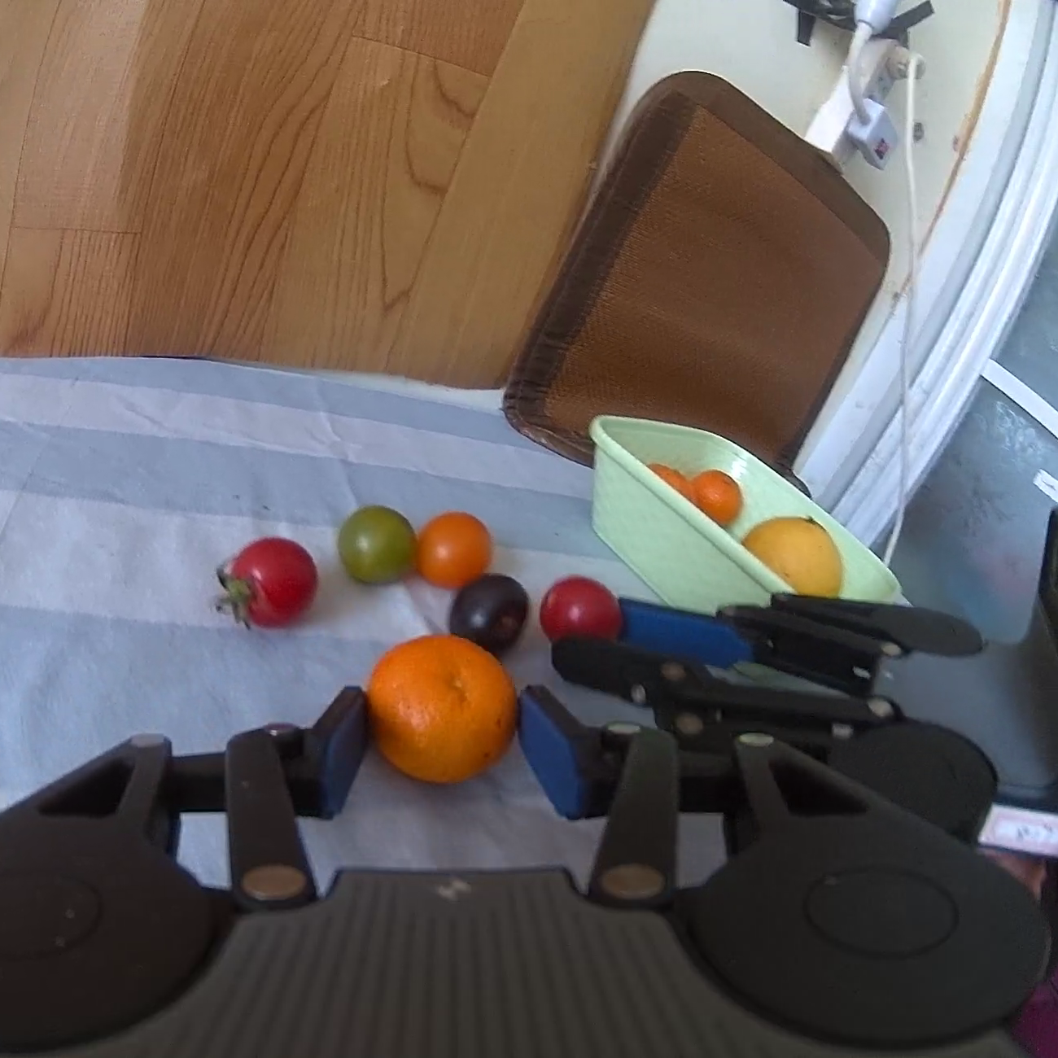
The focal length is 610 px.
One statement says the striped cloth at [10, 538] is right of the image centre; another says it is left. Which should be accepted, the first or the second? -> The second.
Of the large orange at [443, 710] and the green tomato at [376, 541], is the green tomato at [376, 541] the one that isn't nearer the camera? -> Yes.
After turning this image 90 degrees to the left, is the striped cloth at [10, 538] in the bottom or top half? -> Bottom.
